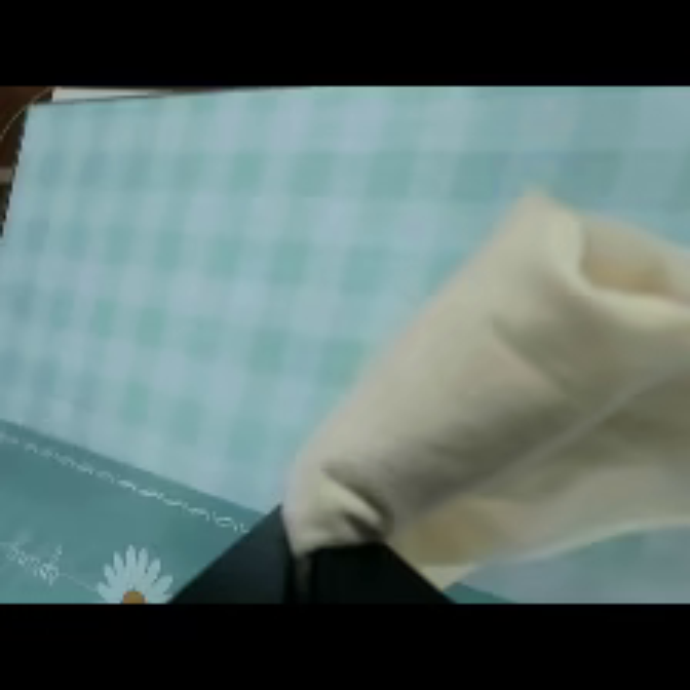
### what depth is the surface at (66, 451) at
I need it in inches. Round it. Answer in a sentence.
From the look of it, the surface at (66, 451) is 30in from the camera.

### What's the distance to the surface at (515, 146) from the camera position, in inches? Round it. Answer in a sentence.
The surface at (515, 146) sits 20in from the camera.

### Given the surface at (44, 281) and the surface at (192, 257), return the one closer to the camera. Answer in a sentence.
Between the surface at (44, 281) and the surface at (192, 257), the one that comes first in depth is the surface at (192, 257).

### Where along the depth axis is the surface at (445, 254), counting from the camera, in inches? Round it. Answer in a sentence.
In this image, the depth of the surface at (445, 254) is roughly 21in.

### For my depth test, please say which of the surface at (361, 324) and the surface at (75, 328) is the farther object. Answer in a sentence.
For the surface at (361, 324) versus the surface at (75, 328), the deeper object is the surface at (75, 328).

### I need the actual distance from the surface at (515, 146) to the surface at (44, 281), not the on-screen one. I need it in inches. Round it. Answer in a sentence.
Taking depth into account, the surface at (515, 146) and the surface at (44, 281) are 22in apart.

